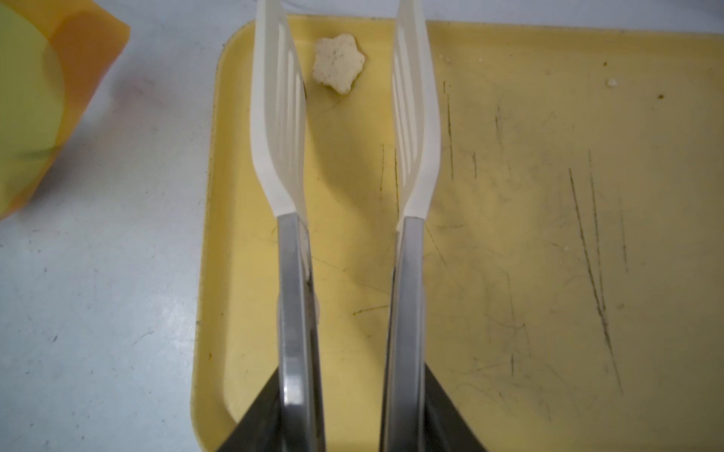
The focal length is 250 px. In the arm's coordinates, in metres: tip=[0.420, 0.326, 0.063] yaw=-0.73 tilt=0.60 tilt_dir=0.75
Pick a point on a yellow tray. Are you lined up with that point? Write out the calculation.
Yellow tray: pixel (548, 196)
Where the gripper would land, going straight down: (349, 340)
Offset right in the image ≈ 0.112 m
Offset up in the image ≈ 0.075 m
Image right, in the arm's axes = (cos(yaw), sin(yaw)) = (cos(-0.73), sin(-0.73)) = (0.745, -0.667)
Image up, in the arm's axes = (-sin(yaw), cos(yaw)) = (0.667, 0.745)
Move = offset right × image right + offset up × image up = 0.112 × (0.745, -0.667) + 0.075 × (0.667, 0.745) = (0.133, -0.019) m
Goal = tip + move = (0.420, 0.326) + (0.133, -0.019) = (0.553, 0.307) m
Distance to move = √(0.133² + (-0.019)²) = 0.134 m
Lined up (within 0.02 m)? 0.134 ≥ 0.02, so no
